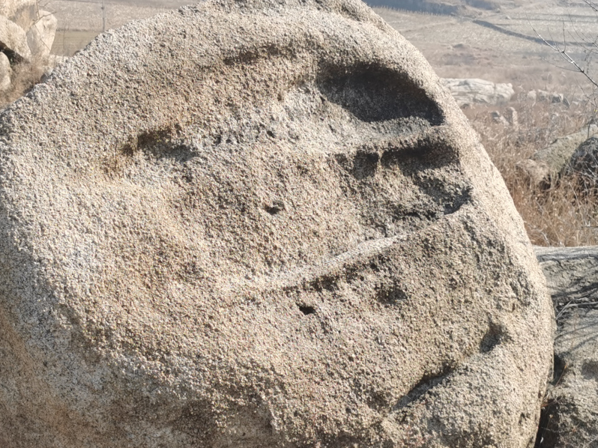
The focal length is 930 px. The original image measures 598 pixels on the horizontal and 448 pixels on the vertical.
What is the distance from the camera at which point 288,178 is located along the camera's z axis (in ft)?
7.61

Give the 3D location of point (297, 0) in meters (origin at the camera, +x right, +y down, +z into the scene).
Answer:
(-0.01, -0.62, 2.66)

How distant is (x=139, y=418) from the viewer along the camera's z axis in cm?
186

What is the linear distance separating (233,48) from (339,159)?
0.40 m

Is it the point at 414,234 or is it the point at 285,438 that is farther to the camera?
the point at 414,234

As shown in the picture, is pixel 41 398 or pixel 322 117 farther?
pixel 322 117

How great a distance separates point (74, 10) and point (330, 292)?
38.0m

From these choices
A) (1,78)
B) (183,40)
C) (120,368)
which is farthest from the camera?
(1,78)

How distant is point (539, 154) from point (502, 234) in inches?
188

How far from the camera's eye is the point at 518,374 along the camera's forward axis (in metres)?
2.43

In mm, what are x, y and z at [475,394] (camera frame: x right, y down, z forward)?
(430, 420, 2304)

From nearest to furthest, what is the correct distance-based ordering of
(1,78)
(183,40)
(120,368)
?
(120,368), (183,40), (1,78)

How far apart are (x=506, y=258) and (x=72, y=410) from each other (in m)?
1.23

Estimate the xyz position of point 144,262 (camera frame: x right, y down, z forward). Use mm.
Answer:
(-333, 83, 1970)

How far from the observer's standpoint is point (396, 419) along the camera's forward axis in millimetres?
2170

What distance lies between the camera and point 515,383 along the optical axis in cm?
241

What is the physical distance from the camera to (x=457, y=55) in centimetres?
3376

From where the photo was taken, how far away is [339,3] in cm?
275

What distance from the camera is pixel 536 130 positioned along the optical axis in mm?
9453

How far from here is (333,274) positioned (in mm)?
2195

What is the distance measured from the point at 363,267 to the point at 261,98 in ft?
1.73

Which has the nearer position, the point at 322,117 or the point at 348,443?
the point at 348,443

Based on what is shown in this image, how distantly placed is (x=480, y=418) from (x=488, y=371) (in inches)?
4.8
